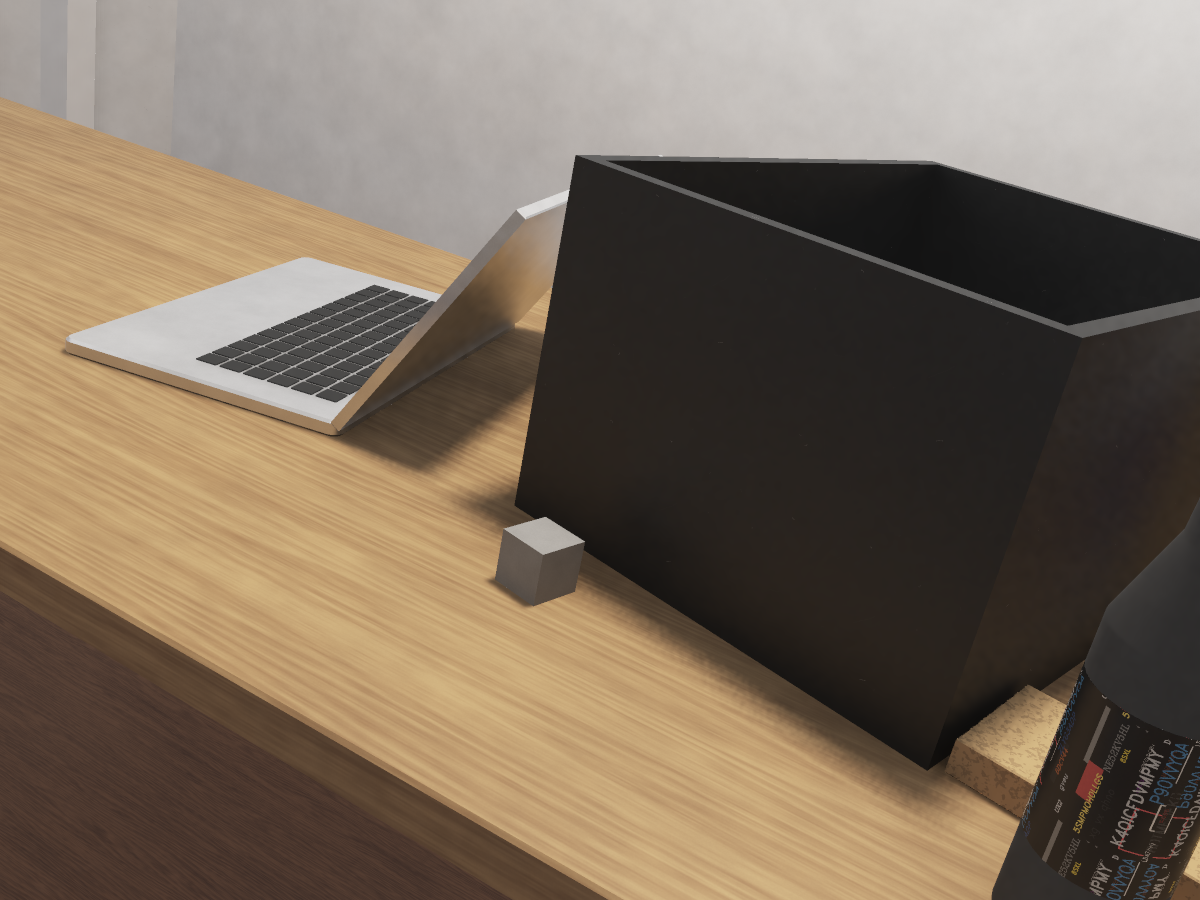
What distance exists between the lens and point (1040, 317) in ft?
1.667

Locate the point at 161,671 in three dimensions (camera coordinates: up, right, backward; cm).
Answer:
(-10.4, -20.7, -56.5)

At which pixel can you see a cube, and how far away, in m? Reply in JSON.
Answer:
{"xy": [539, 560], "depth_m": 0.635}

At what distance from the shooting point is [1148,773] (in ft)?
1.408

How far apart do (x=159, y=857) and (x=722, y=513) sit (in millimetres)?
1235

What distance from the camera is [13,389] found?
771mm

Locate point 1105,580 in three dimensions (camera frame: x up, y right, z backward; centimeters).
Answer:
(-7.2, 28.1, -66.5)

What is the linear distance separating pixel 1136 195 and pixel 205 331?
947 millimetres

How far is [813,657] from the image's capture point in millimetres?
609

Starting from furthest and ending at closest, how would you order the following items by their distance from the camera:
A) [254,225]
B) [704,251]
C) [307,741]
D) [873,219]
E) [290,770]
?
[290,770] > [254,225] > [873,219] > [704,251] > [307,741]

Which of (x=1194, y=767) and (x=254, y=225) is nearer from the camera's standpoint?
(x=1194, y=767)

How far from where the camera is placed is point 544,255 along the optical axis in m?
0.875

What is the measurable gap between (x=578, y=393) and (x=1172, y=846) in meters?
0.383

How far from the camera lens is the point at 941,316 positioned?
530mm

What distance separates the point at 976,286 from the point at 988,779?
476mm

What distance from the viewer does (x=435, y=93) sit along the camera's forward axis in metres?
1.659

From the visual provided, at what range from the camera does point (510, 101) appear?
1.603m

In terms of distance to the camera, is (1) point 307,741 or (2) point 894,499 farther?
(2) point 894,499
